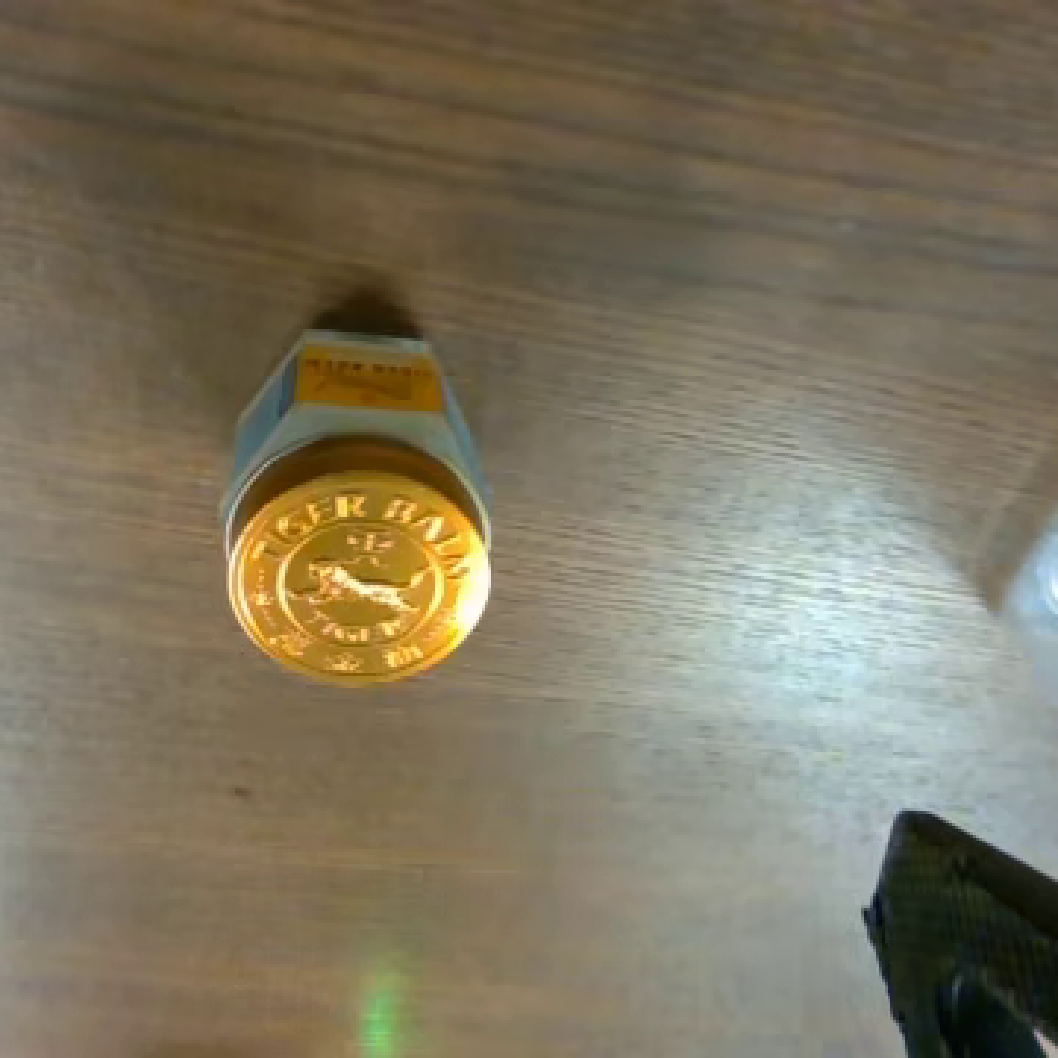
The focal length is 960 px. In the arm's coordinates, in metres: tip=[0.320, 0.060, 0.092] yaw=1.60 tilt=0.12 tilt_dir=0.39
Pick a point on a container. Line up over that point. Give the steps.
Container: at (354, 504)
Spot straight below the gripper: (406, 575)
Offset right in the image ≈ -0.008 m
Offset up in the image ≈ 0.011 m
Image right, in the arm's axes = (cos(yaw), sin(yaw)) = (cos(1.60), sin(1.60)) = (-0.029, 1.000)
Image up, in the arm's axes = (-sin(yaw), cos(yaw)) = (-1.000, -0.029)
Move = offset right × image right + offset up × image up = -0.008 × (-0.029, 1.000) + 0.011 × (-1.000, -0.029) = (-0.011, -0.008) m
Goal = tip + move = (0.320, 0.060) + (-0.011, -0.008) = (0.309, 0.052) m
Length of the move = √((-0.011)² + (-0.008)²) = 0.014 m
Lined up to begin with (within 0.02 m)? 0.014 < 0.02, so yes
